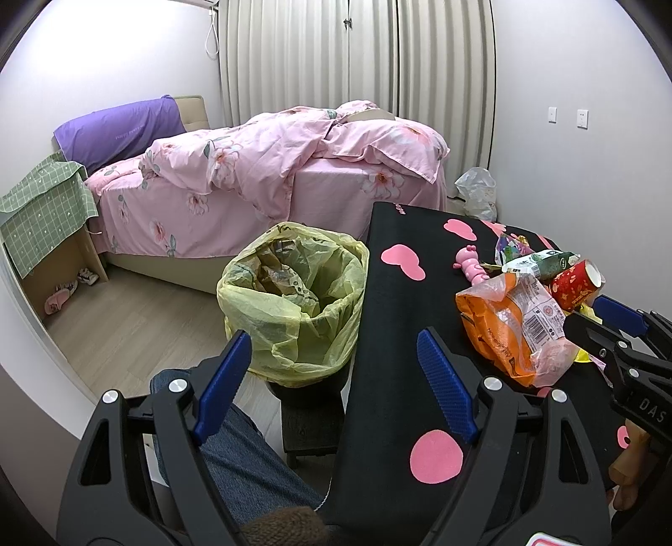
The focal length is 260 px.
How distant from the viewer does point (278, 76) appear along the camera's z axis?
1956 millimetres

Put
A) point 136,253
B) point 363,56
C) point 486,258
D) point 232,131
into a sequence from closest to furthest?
1. point 486,258
2. point 232,131
3. point 136,253
4. point 363,56

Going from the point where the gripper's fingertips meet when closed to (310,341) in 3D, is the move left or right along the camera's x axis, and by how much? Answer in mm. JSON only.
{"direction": "left", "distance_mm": 28}

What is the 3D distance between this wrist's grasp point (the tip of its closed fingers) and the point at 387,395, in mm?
116

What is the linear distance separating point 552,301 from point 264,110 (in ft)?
8.91

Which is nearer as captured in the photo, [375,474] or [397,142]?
[375,474]

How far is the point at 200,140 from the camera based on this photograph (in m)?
0.63

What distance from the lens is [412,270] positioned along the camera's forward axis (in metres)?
0.36

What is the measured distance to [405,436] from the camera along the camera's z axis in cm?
16.9

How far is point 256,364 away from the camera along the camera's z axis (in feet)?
1.05

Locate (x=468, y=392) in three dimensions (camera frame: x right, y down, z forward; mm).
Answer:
(44, 40, 68)

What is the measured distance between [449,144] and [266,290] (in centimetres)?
224.3

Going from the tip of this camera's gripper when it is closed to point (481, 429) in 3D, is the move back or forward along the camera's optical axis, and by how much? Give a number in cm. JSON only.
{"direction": "back", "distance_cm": 7.6}

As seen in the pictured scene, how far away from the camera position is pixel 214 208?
76.6 centimetres

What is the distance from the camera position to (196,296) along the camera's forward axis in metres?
1.07

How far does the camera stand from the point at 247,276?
392mm

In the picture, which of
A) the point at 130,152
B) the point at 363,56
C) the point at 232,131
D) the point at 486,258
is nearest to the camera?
the point at 486,258

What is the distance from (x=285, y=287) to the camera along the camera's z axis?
16.29 inches

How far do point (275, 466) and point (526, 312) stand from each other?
333 millimetres

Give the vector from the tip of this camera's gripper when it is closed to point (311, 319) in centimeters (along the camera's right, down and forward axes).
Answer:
(-2.5, 2.6, 17.1)

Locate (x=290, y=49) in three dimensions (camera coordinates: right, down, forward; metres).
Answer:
(-0.413, -2.094, 1.777)

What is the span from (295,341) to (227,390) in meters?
0.22

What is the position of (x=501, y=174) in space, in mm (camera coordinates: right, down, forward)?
(1346, -753, 1650)

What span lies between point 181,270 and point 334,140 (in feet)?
2.77

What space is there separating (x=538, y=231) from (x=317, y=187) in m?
1.28

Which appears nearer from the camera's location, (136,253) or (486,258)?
(486,258)

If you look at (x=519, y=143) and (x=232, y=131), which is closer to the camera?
(x=232, y=131)
